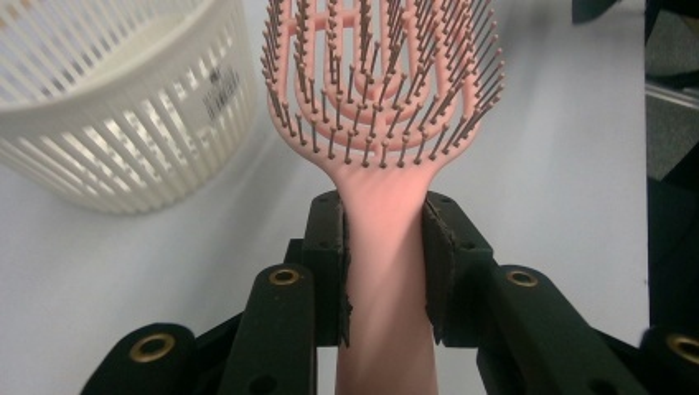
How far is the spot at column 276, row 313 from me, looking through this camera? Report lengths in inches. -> The spot at column 276, row 313 sits about 2.4 inches away.
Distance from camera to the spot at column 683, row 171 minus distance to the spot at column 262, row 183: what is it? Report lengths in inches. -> The spot at column 683, row 171 sits 6.0 inches further back.
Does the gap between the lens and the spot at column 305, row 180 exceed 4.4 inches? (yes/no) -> Yes
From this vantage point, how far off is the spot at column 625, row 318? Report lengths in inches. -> Looks like 8.0 inches.
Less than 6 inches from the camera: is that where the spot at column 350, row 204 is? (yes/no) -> Yes
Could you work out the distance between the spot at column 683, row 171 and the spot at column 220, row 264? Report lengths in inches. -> Close to 18.9 inches.
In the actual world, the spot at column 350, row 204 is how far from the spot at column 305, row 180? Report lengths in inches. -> Straight line: 6.2 inches.
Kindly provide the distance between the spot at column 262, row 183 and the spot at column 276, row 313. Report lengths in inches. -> 7.2 inches
